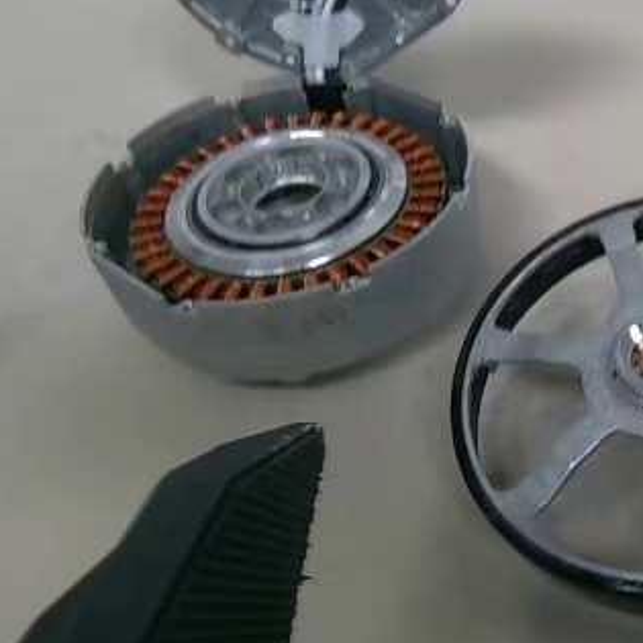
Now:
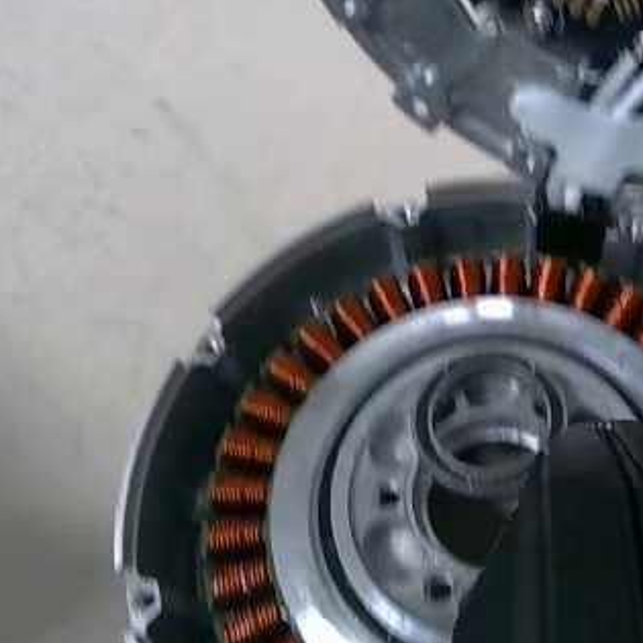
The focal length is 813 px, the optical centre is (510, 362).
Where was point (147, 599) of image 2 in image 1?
[97, 249]
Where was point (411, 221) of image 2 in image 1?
[236, 104]
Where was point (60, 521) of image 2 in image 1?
[46, 311]
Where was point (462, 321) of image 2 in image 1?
[267, 140]
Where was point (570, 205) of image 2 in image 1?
[319, 79]
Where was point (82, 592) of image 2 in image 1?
[62, 336]
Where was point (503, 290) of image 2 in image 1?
[290, 126]
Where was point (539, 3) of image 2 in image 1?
out of view
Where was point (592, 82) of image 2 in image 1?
[310, 6]
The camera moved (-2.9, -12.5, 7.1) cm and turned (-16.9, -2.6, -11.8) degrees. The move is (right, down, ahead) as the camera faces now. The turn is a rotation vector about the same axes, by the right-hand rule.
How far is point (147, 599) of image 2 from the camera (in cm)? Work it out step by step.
Match in image 1: (97, 249)
Lens distortion: small
Without the rotation = (97, 249) rotated by (16.9, 2.6, 11.8) degrees = (162, -96)
Disparity in y = -96 − 599 = -695 px
Pixels from centre = -96 − 362 = -458 px
Depth = (focal length × move down − pixels from centre × move ahead) ÷ disparity = (813 × (-12.5) − (-458) × 7.1) ÷ (-695) = (-10162.5 − (-3251.8)) ÷ (-695) = -6910.7 ÷ (-695) = 9.9 cm
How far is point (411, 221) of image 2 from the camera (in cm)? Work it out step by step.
Match in image 1: (236, 104)
Lens distortion: small
Without the rotation = (236, 104) rotated by (16.9, 2.6, 11.8) degrees = (329, -248)
Disparity in y = -248 − 221 = -469 px
Pixels from centre = -248 − 362 = -610 px
Depth = (focal length × move down − pixels from centre × move ahead) ÷ disparity = (813 × (-12.5) − (-610) × 7.1) ÷ (-469) = (-10162.5 − (-4331)) ÷ (-469) = -5831.5 ÷ (-469) = 12.4 cm
